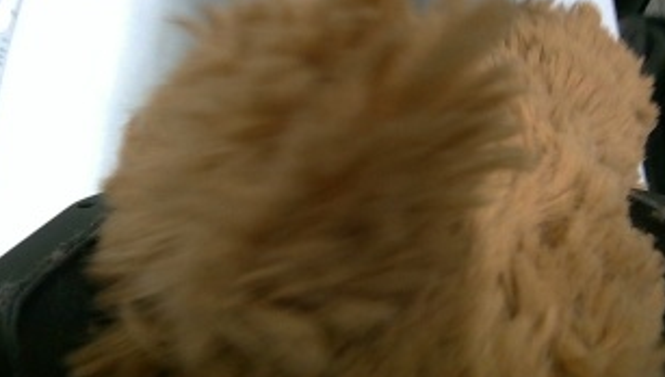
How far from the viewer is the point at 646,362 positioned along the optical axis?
0.07 metres

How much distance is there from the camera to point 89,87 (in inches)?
8.17

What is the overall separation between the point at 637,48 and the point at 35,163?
389 millimetres

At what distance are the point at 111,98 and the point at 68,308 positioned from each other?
16.3 cm

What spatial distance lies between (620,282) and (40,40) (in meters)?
0.24

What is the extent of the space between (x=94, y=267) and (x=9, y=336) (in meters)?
0.01

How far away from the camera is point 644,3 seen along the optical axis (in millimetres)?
448

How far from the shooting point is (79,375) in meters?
0.07

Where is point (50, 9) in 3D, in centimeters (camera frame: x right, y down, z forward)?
(-13.1, -8.4, 21.5)

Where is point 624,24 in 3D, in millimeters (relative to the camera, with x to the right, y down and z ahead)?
(226, -126, 355)

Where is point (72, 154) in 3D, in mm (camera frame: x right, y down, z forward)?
(-112, -15, 201)

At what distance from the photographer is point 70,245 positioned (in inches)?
2.73

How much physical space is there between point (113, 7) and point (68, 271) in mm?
189

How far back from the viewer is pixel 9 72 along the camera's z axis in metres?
0.21

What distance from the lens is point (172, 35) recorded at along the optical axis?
0.701ft

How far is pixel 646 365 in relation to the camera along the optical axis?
7.2 cm

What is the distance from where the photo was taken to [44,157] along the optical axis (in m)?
0.20
